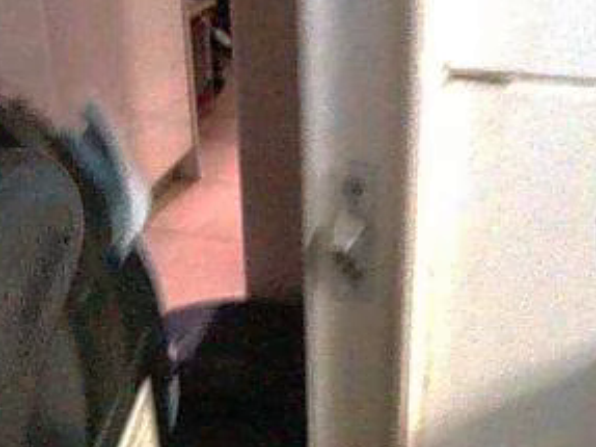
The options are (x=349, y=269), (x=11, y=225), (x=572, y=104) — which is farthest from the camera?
(x=349, y=269)

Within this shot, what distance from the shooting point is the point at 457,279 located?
0.370 meters

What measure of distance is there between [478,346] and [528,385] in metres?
0.028

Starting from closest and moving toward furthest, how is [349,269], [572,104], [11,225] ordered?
[11,225] < [572,104] < [349,269]

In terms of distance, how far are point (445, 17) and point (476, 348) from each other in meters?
0.154

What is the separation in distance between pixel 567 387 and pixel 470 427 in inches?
2.13

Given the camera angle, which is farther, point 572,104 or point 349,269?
point 349,269

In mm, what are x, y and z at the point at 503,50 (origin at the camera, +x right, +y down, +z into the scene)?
(76, -63, 309)

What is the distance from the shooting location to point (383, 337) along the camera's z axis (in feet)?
1.280

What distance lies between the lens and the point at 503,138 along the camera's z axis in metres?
0.329

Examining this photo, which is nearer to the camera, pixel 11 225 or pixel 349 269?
pixel 11 225

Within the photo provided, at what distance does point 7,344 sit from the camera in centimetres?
8.2

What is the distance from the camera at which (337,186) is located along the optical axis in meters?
0.348

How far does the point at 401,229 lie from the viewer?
35.4 centimetres

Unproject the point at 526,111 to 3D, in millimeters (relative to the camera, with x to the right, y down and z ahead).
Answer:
(86, -43, 321)

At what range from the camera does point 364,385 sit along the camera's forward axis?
1.341ft

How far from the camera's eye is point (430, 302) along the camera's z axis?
37.9 cm

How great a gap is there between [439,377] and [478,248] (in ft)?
0.239

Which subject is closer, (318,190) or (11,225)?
(11,225)

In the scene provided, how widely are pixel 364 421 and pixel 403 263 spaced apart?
9.9 cm

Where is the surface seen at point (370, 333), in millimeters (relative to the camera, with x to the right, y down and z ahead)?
(32, 49, 390)

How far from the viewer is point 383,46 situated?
310 millimetres

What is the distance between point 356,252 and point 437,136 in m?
0.065
